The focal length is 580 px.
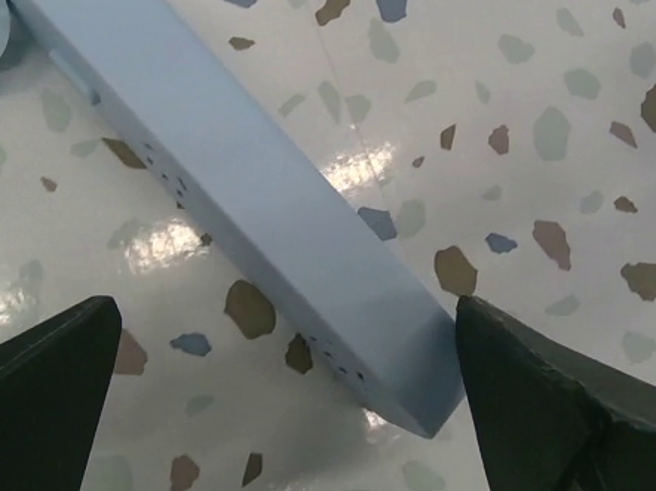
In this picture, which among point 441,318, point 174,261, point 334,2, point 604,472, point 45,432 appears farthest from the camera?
point 334,2

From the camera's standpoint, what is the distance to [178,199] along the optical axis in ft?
0.563

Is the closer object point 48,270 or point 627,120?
point 48,270

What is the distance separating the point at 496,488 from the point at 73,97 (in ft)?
0.516

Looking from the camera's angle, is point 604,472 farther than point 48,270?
No

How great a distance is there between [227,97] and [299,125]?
52mm

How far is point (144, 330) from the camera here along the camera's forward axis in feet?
0.569

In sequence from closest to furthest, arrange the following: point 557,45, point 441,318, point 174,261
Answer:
point 441,318
point 174,261
point 557,45

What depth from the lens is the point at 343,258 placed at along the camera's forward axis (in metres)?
0.146

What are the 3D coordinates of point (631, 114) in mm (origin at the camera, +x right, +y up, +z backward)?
(119, 51, -225)

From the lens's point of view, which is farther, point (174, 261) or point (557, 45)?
point (557, 45)

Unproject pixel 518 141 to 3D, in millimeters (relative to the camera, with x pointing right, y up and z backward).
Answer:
(70, 38, -211)

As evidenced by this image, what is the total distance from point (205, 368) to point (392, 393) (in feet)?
0.201

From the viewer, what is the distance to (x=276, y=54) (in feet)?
0.629

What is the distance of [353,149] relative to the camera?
19.5 cm

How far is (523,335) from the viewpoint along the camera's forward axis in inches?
4.50

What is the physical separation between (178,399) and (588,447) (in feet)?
0.408

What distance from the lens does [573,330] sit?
8.25 inches

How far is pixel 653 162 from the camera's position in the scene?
226mm

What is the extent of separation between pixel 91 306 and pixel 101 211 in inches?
1.88

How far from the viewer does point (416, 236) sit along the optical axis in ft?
0.649

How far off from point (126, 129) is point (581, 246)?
0.532 feet

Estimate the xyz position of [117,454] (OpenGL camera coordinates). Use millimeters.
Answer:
(-61, -60, -169)
